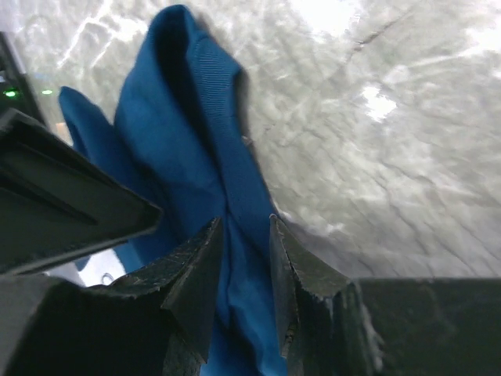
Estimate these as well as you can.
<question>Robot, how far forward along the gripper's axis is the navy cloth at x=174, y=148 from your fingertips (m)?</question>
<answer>About 0.040m.</answer>
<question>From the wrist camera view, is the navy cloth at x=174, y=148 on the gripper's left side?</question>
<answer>Yes.</answer>
